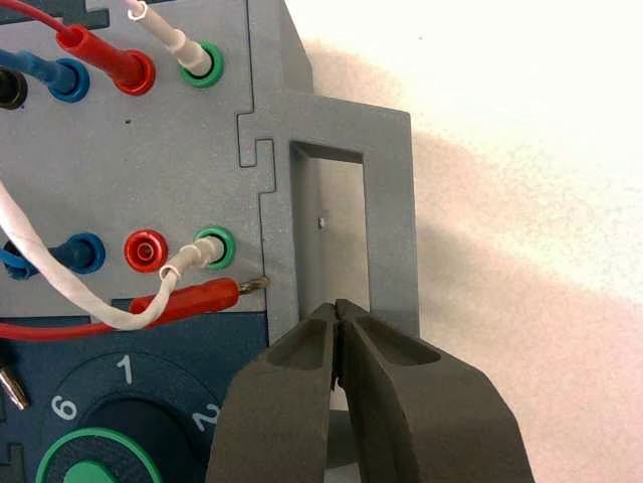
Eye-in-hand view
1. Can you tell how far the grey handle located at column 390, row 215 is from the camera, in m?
It's roughly 0.129m from the lens.
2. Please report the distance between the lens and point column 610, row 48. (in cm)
I'd estimate 19.8cm.
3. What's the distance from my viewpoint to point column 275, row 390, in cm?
The depth is 7.7cm.
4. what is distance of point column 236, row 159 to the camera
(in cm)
Maybe 13.3cm.
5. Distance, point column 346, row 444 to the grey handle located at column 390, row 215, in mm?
Straight line: 74mm.
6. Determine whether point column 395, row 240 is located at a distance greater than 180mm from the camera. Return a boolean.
False
